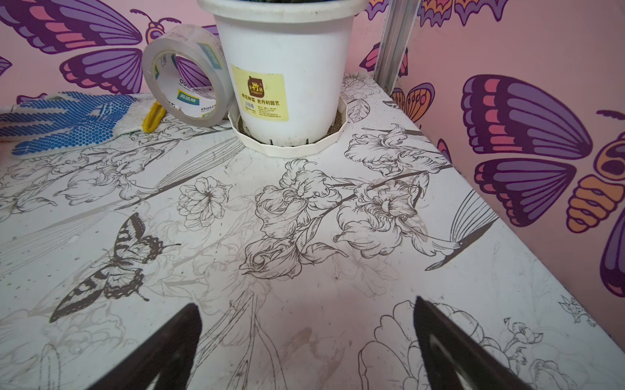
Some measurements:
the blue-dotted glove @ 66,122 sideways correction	left by 0.34 m
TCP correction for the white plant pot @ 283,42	left by 0.02 m, up by 0.11 m
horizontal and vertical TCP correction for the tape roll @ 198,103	left by 0.16 m, up by 0.05 m
